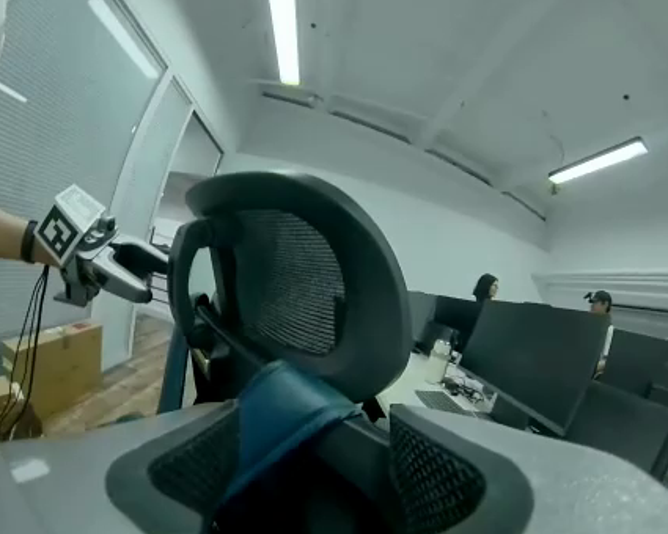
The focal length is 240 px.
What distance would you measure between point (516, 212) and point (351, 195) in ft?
8.50

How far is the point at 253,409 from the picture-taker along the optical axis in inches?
5.34

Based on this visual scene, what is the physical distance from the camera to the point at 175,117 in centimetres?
148.9

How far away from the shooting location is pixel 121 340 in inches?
56.26

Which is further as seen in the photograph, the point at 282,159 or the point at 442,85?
the point at 282,159

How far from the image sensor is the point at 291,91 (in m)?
2.82

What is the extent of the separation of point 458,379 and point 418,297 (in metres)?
0.69

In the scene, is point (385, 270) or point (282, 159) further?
point (282, 159)

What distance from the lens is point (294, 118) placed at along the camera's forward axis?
2912mm

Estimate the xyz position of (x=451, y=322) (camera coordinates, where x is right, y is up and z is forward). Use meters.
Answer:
(0.765, -0.346, 1.434)

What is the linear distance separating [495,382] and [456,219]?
2.79m

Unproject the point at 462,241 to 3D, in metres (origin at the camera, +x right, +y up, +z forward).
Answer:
(1.709, 0.363, 2.994)

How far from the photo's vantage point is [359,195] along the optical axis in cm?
289.1

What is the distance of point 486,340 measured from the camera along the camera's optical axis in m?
0.80

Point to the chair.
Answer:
(297,288)

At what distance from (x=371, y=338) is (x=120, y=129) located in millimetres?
1831

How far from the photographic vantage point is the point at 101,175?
1.00 metres

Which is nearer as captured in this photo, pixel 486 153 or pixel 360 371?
pixel 360 371
